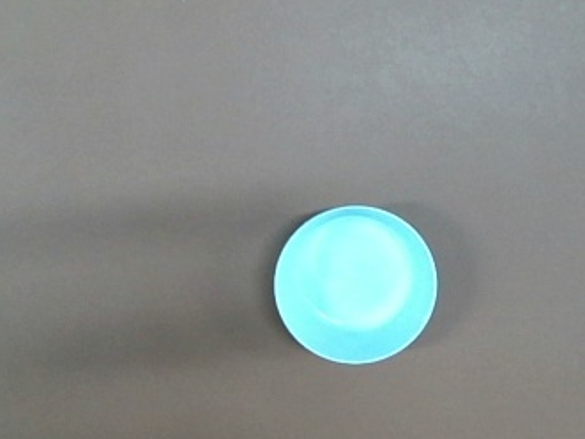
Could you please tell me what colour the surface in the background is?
The surface is a dull grey-brown.

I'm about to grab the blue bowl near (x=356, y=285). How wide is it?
Maybe 126 millimeters.

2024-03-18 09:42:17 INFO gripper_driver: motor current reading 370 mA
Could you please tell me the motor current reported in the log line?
370 mA

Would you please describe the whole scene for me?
A single round, light blue bowl-like object sits on a plain grey-brown surface, seen from above. Soft shadows fall around it and stretch off towards the left. Nothing else is resting on the surface.

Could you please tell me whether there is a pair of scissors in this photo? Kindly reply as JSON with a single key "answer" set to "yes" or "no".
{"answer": "no"}

